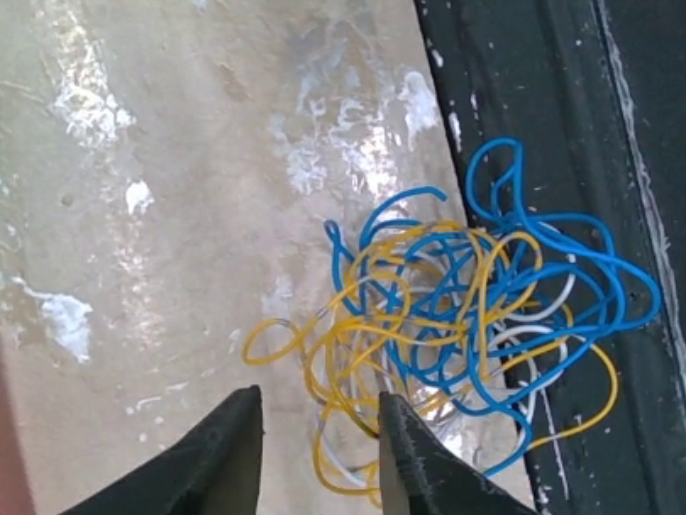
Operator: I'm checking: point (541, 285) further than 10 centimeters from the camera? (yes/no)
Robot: yes
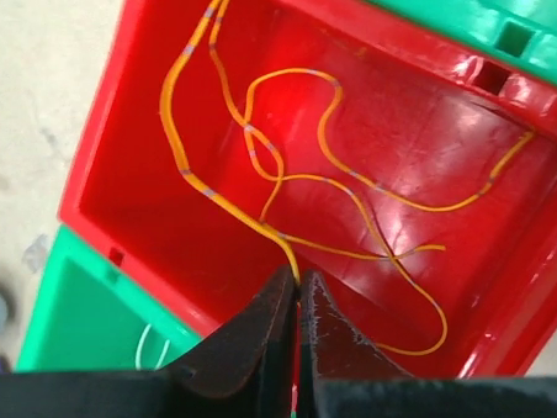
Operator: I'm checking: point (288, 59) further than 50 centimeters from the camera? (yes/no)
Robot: no
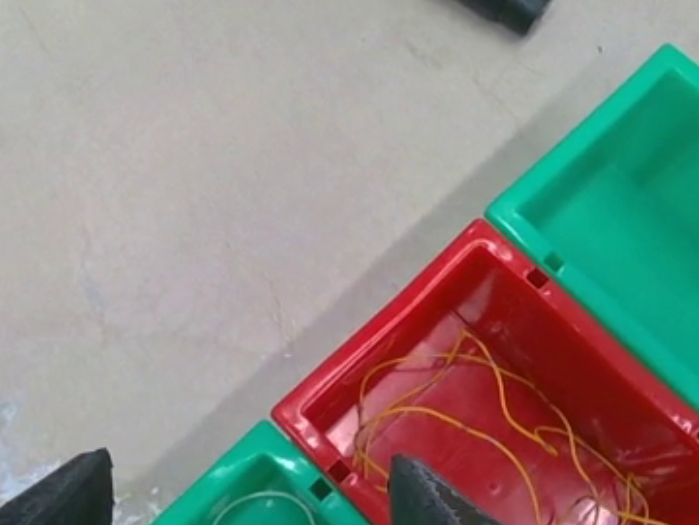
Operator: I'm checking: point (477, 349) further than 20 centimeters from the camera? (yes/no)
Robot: yes
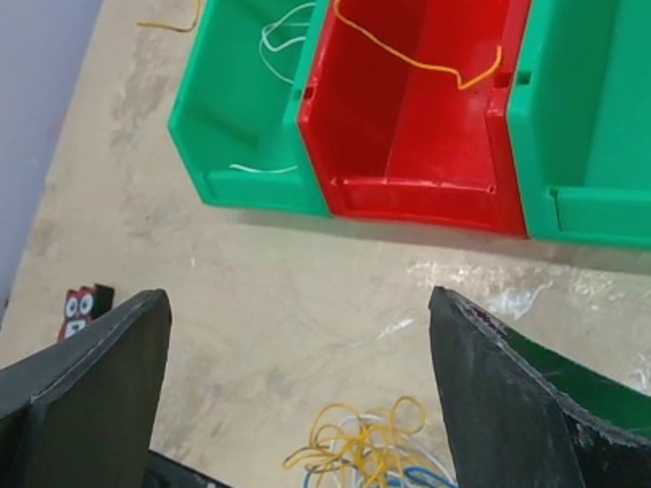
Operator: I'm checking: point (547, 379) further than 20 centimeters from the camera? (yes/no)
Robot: no
